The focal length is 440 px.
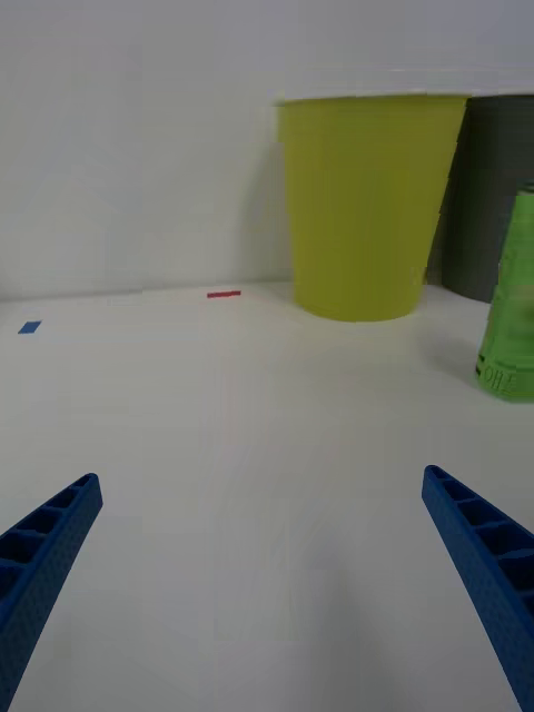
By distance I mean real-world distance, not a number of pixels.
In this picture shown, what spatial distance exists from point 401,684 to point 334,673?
0.03 m

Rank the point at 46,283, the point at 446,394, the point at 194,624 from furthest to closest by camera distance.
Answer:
1. the point at 46,283
2. the point at 446,394
3. the point at 194,624

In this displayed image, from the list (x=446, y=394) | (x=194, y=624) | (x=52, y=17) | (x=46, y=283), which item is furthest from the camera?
(x=46, y=283)

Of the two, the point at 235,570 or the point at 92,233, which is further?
the point at 92,233

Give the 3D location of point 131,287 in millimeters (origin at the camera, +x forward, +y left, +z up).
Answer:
(626, 192, 102)

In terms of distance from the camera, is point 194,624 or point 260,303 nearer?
point 194,624

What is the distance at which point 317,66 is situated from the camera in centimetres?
52.7

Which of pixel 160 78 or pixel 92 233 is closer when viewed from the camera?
pixel 160 78

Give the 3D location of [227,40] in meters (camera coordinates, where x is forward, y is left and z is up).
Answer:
(0.502, 0.044, 0.369)

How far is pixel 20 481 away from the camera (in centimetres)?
29.8

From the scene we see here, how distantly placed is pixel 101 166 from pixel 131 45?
0.452 feet

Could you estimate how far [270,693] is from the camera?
7.18 inches

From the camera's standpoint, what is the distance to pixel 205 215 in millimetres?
591

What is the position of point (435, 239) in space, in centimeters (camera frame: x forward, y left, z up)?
(62.0, -24.2, 16.9)

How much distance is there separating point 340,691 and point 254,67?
1.950 ft

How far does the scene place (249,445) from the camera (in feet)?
1.06

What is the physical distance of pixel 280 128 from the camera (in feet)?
1.51

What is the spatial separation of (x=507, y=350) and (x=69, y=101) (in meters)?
0.54

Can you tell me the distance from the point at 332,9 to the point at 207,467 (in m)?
0.54

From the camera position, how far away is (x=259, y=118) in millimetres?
545

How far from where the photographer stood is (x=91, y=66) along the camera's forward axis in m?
0.50

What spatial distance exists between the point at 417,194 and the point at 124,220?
14.60 inches

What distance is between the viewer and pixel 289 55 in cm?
51.7
